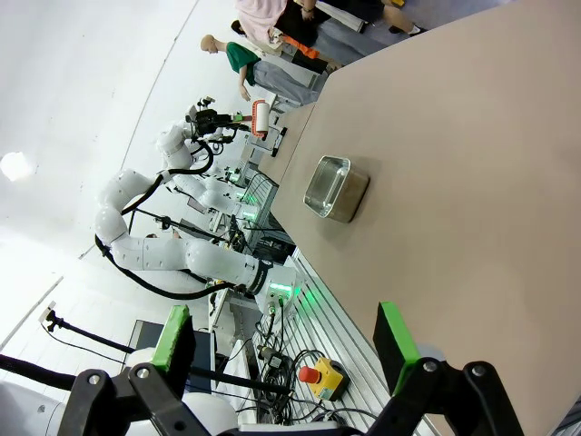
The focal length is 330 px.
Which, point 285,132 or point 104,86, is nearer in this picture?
point 285,132

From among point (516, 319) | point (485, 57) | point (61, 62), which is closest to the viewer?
point (516, 319)

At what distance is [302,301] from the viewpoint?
41.50 inches

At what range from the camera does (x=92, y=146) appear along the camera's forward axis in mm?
3561

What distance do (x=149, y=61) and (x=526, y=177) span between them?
423.5 cm

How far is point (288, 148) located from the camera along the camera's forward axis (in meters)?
2.256

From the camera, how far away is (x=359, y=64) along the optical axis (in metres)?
0.930

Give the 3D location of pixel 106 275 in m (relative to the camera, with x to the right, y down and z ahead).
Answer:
(-2.200, 0.626, 3.470)

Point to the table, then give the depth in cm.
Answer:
[454, 136], 43.8 cm

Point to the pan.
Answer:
[336, 188]

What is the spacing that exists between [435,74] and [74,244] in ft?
15.033

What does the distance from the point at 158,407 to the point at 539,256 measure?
1.098ft

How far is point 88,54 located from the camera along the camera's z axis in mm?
3191

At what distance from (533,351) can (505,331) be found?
0.042m

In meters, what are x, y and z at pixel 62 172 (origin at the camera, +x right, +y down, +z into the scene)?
(-2.966, -0.661, 3.508)

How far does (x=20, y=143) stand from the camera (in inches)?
125.71

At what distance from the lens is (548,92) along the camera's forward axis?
284 millimetres

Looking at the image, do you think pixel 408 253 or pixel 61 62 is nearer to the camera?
pixel 408 253

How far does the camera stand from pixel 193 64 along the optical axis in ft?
11.970
